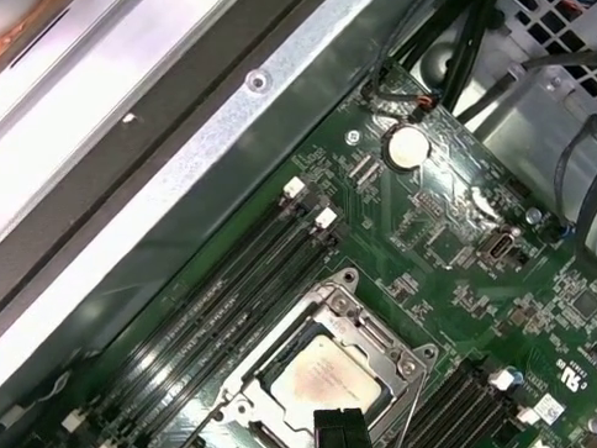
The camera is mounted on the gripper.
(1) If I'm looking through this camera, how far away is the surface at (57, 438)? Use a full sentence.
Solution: The estimated depth of the surface at (57, 438) from the camera is 23.7 cm.
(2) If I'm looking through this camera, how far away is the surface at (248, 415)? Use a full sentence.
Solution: The estimated depth of the surface at (248, 415) from the camera is 23.4 cm.
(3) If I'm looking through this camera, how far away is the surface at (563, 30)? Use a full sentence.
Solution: The estimated depth of the surface at (563, 30) from the camera is 23.6 cm.
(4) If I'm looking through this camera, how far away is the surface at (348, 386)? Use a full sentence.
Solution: The estimated depth of the surface at (348, 386) from the camera is 23.3 cm.
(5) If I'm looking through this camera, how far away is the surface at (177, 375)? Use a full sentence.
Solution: The estimated depth of the surface at (177, 375) from the camera is 23.8 cm.
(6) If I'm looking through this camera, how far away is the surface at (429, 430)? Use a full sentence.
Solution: The estimated depth of the surface at (429, 430) from the camera is 23.7 cm.
